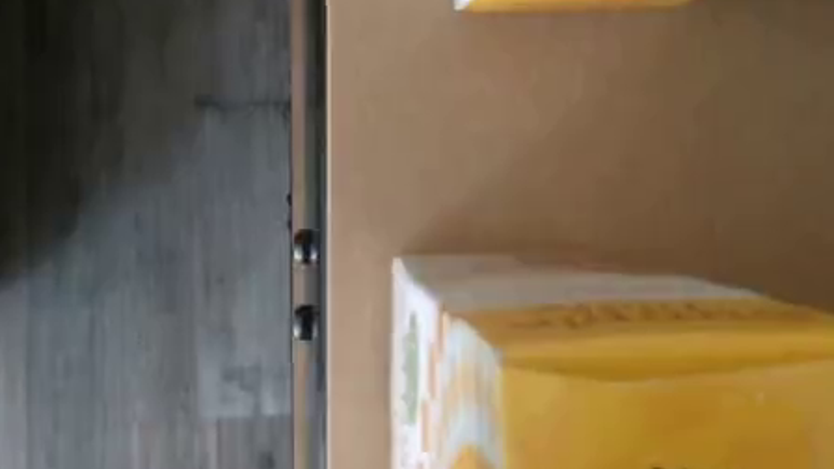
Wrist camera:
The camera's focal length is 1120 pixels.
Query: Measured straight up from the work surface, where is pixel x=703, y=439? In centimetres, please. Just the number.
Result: 13.7
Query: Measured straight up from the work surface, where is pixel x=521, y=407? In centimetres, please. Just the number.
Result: 13.4
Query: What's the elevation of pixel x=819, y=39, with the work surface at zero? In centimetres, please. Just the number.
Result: 0.0
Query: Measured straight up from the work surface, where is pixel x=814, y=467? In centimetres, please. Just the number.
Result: 13.6
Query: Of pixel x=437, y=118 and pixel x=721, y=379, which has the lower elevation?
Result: pixel x=437, y=118
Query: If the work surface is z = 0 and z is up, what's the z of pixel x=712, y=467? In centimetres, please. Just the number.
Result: 13.7
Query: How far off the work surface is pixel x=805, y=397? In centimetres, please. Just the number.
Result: 13.6
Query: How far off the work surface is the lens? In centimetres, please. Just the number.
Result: 25.6
